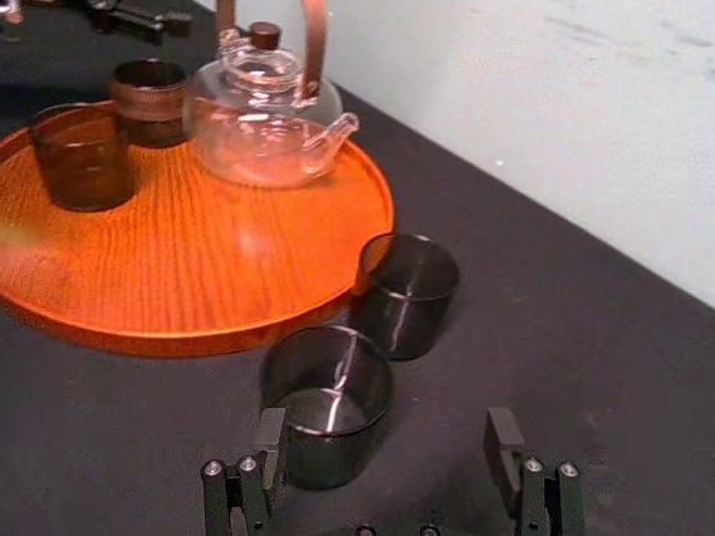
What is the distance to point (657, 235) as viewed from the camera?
0.439m

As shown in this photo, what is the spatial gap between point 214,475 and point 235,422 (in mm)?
130

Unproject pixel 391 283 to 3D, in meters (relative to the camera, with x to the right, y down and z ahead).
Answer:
(0.025, 0.011, 0.361)

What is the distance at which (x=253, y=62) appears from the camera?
1.349 ft

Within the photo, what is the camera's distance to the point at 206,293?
0.339 metres

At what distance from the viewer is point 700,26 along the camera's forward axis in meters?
0.366

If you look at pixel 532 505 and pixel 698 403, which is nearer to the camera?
pixel 532 505

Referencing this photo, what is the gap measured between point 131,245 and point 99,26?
0.191m

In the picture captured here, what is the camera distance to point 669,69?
38.9 centimetres

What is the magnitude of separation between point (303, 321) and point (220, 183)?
0.598 feet

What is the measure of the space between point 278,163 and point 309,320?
0.517ft

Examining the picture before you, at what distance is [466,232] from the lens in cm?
44.1

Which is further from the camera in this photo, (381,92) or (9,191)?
(381,92)

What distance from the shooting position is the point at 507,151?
1.715 feet

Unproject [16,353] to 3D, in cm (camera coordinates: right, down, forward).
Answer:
(-19.6, 4.9, 28.6)

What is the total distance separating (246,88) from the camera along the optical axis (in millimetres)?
405

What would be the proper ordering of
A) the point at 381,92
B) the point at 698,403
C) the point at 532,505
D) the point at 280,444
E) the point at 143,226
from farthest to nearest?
the point at 381,92, the point at 143,226, the point at 698,403, the point at 280,444, the point at 532,505

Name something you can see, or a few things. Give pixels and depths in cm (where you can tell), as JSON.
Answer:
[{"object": "desk", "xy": [620, 344], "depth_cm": 36.2}, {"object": "glass", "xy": [328, 399]}]
